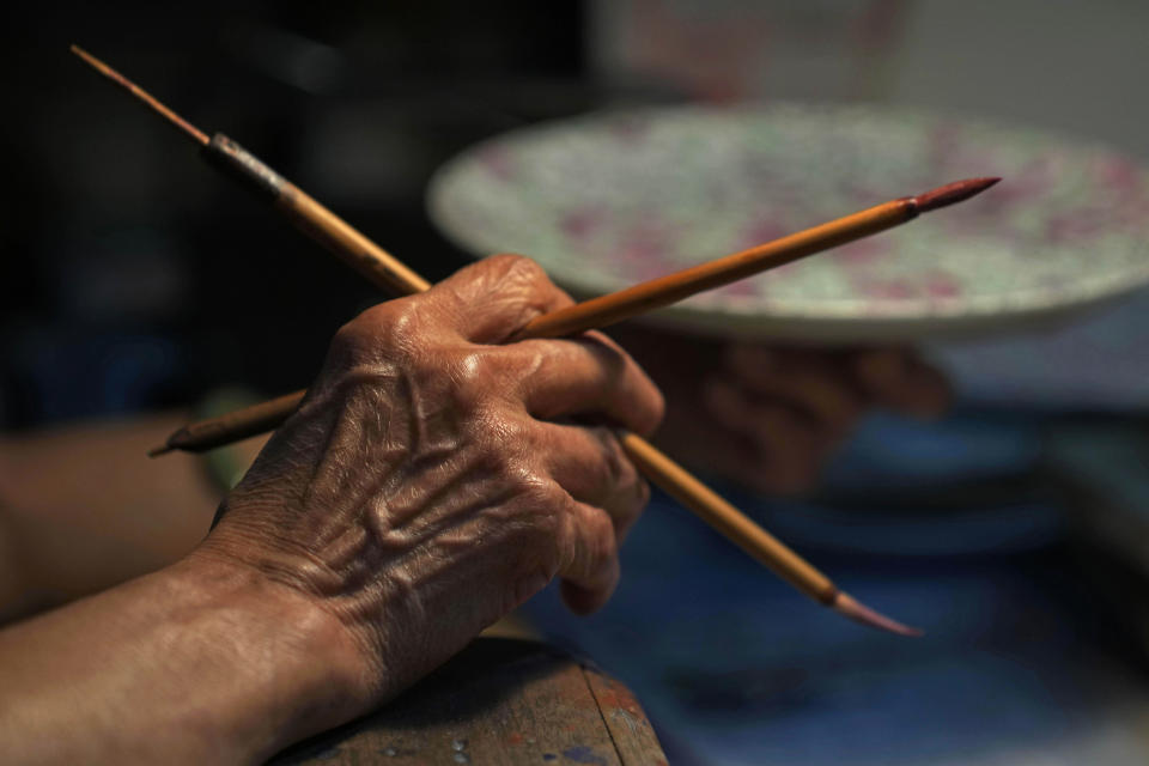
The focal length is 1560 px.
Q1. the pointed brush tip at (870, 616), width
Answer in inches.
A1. ~0.2 inches

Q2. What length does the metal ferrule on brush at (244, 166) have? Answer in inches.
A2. ~0.8 inches

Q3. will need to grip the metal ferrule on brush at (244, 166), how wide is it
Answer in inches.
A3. ~0.3 inches

